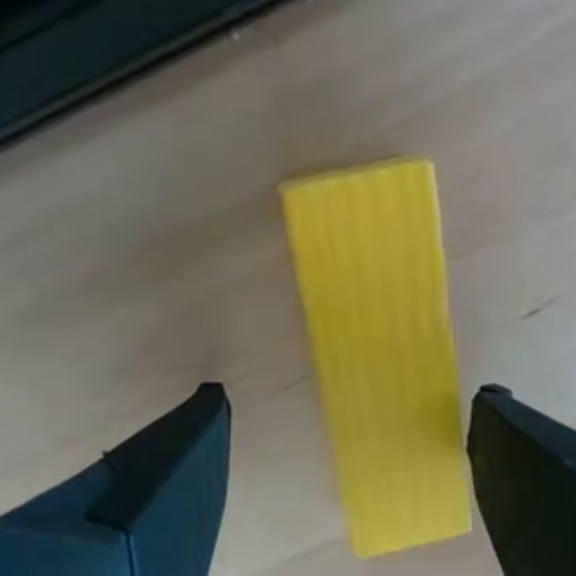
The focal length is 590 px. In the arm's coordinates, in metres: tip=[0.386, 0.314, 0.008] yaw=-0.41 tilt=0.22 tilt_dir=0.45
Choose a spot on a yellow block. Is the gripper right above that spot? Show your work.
Yellow block: at (378, 350)
Where the gripper would land: (343, 420)
Gap right in the image ≈ 0.004 m
Gap up in the image ≈ 0.015 m
Image right, in the arm's axes = (cos(yaw), sin(yaw)) = (cos(-0.41), sin(-0.41)) = (0.917, -0.399)
Image up, in the arm's axes = (-sin(yaw), cos(yaw)) = (0.399, 0.917)
Move = gap right · image right + gap up · image up = 0.004 · (0.917, -0.399) + 0.015 · (0.399, 0.917) = (0.010, 0.012) m
New position = tip + move = (0.386, 0.314) + (0.010, 0.012) = (0.396, 0.326) m
Distance to move = √(0.010² + 0.012²) = 0.016 m
Lined up (within 0.02 m)? 0.016 < 0.02, so yes
